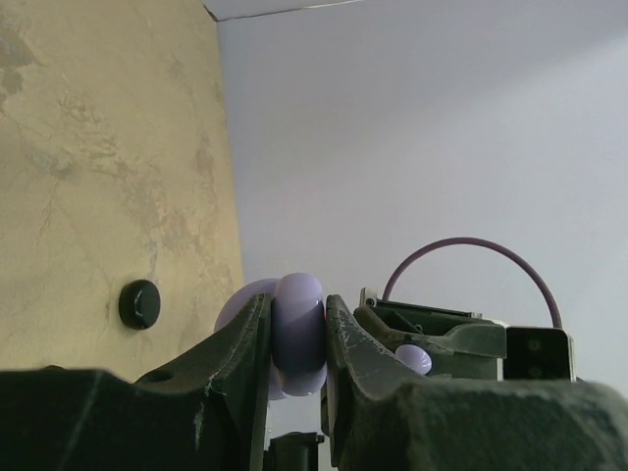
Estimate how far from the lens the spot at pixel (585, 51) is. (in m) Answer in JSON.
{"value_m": 0.751}
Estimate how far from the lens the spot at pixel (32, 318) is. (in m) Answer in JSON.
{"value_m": 0.258}
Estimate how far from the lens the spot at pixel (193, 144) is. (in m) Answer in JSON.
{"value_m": 0.576}
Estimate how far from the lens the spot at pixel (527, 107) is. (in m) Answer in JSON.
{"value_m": 0.761}
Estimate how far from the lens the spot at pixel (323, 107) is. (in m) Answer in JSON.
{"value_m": 0.782}
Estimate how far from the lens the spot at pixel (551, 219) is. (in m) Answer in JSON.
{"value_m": 0.766}
